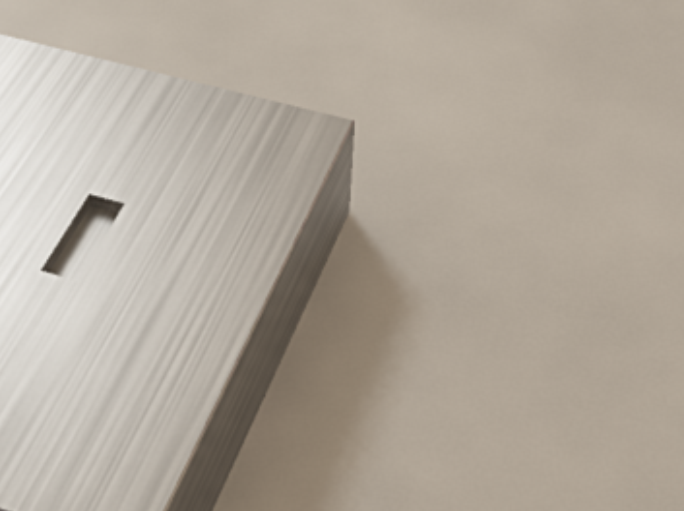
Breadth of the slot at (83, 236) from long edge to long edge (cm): 0.9
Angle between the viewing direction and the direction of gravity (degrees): 41
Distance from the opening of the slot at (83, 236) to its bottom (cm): 0.4
